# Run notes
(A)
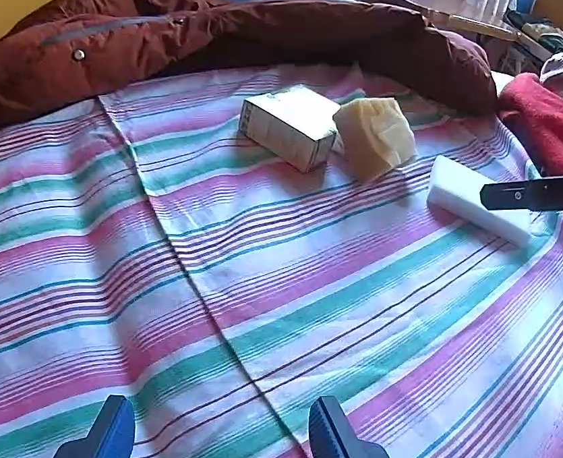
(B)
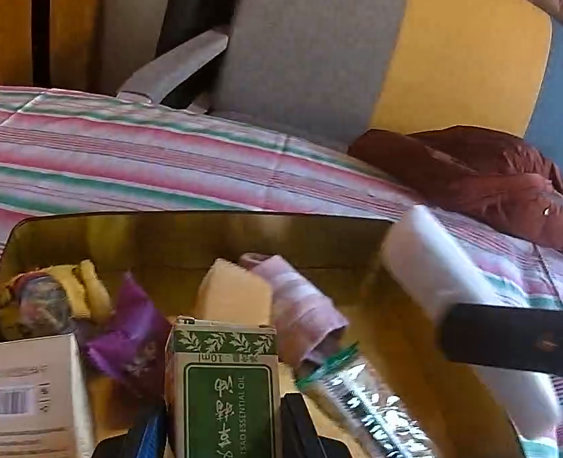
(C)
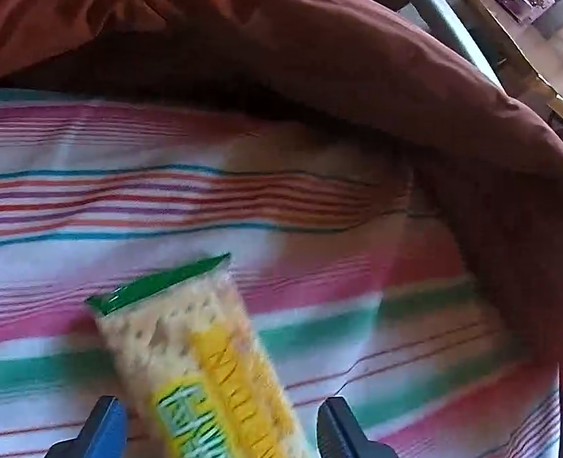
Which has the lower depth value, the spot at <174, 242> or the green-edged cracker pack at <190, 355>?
the green-edged cracker pack at <190, 355>
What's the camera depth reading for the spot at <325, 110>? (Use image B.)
~95.9 cm
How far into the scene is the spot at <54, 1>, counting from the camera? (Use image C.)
~12.5 cm
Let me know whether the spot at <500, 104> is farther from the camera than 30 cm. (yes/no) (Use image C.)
no
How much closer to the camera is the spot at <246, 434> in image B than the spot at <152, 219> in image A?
15.2 cm
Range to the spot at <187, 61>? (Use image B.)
~72.5 cm
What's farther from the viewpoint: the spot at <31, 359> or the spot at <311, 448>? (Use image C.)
the spot at <311, 448>
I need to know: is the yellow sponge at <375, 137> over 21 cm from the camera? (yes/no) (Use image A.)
yes
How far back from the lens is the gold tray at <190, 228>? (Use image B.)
~27.1 cm
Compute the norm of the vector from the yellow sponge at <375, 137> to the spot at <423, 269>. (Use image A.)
~9.9 cm
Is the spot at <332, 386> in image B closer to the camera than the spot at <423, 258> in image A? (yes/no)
yes
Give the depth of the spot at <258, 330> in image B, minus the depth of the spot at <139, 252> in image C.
-3.2 cm
